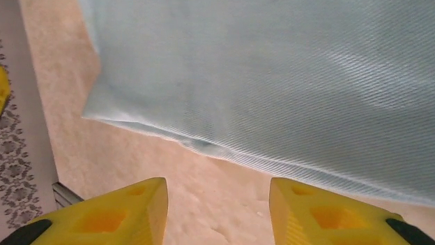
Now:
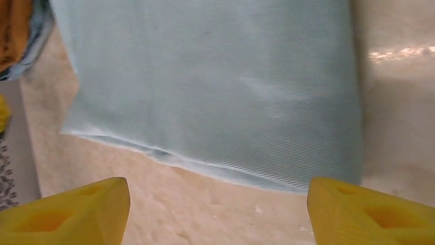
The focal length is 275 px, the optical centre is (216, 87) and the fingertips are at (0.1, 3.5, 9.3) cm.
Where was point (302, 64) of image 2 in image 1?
[430, 35]
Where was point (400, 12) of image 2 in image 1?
out of view
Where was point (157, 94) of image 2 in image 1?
[200, 75]
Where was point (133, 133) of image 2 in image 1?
[169, 120]
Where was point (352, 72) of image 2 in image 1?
out of view
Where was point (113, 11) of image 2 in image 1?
out of view
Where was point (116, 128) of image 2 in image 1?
[148, 114]
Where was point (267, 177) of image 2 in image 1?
[357, 180]
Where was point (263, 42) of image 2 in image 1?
[369, 7]
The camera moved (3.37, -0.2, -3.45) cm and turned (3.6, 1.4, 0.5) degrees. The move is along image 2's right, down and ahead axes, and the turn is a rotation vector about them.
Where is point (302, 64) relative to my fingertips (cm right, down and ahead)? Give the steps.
Same point in image 1: (430, 35)
Lens distortion: small
With the camera's turn undone = (430, 35) rotated by (-3.6, -1.4, -0.5) degrees = (417, 52)
Parallax in x = 417 - 302 = 115 px
Pixels from centre = 417 - 216 = 201 px
Depth = (focal length · move right - pixels from centre · move ahead) / parallax = (275 · 3.37 - 201 · (-3.45)) / 115 = (926.75 - (-693.45)) / 115 = 1620.2 / 115 = 14.1 cm
Right of the camera = (x - centre x) · depth / focal length = (302 - 216) · 14.1 / 275 = 4.4 cm
Down from the camera = (y - centre y) · depth / focal length = (64 - 87) · 14.1 / 275 = -1.2 cm
Offset = (right, down, depth) - fingertips = (4.4, -1.2, 14.1) - (0.1, 3.5, 9.3) = (4.3, -4.7, 4.8) cm
Is that point where the fingertips would close? no
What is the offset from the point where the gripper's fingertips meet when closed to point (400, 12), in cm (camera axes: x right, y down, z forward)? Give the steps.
Same point in image 1: out of view, so can't triangulate
Depth by eye ≈ 13.7 cm
Right of the camera = (x - centre x) · depth / focal length = (400 - 216) · 13.7 / 275 = 9.2 cm
Down from the camera = (y - centre y) · depth / focal length = (12 - 87) · 13.7 / 275 = -3.7 cm
Offset = (right, down, depth) - fingertips = (9.2, -3.7, 13.7) - (0.1, 3.5, 9.3) = (9.1, -7.2, 4.4) cm
Is that point where the fingertips would close? no
